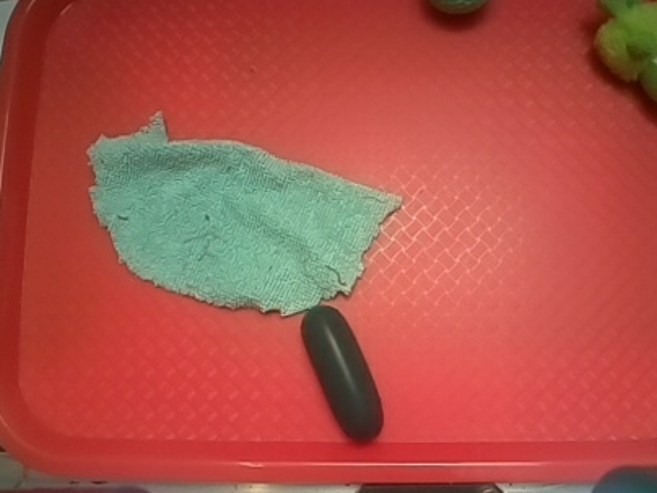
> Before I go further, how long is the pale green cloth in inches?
From one end to the other, the pale green cloth is roughly 6.2 inches.
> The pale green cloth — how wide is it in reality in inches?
The estimated width of the pale green cloth is 3.4 inches.
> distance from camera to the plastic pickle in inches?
The camera is separated from the plastic pickle by 10.5 inches.
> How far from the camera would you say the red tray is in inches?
The range from the camera to the red tray is 11.2 inches.
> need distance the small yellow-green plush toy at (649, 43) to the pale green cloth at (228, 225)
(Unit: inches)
As the crow flies, the small yellow-green plush toy to the pale green cloth is 9.8 inches.
